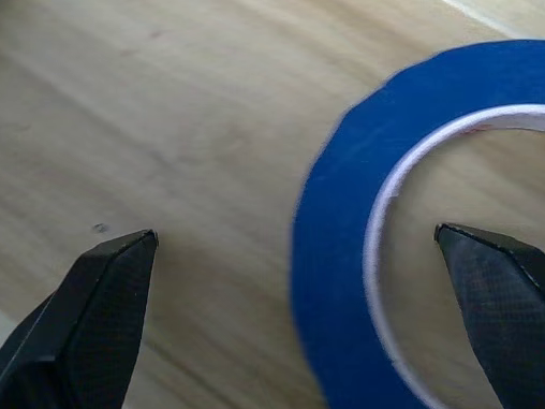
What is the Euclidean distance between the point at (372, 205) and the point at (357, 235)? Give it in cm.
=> 0.8 cm
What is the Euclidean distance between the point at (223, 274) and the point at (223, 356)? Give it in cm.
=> 2.0 cm
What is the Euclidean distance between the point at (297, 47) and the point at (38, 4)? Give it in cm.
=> 7.4 cm
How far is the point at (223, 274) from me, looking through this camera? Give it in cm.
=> 10.6 cm
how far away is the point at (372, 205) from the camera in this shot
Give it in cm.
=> 10.1 cm
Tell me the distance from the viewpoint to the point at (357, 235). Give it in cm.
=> 10.1 cm
